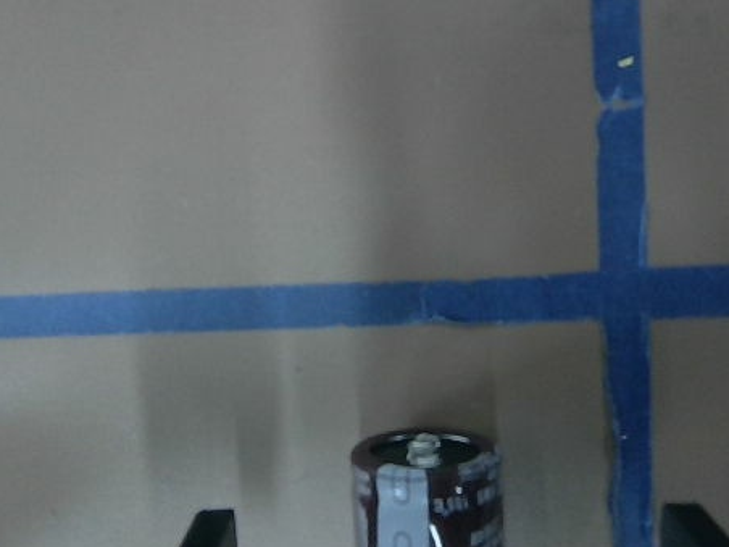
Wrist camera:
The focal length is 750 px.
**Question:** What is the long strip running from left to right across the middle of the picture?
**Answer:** Blue tape

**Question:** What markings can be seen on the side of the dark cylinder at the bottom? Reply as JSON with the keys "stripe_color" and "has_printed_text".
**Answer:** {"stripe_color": "light grey", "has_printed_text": true}

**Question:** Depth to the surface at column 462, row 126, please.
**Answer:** 15.9 cm

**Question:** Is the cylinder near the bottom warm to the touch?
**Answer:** Can't tell from the photo

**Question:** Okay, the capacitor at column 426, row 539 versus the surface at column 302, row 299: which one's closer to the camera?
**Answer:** The capacitor at column 426, row 539

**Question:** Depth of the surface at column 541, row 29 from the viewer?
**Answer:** 15.5 cm

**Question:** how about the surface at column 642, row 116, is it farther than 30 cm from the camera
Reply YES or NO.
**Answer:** NO

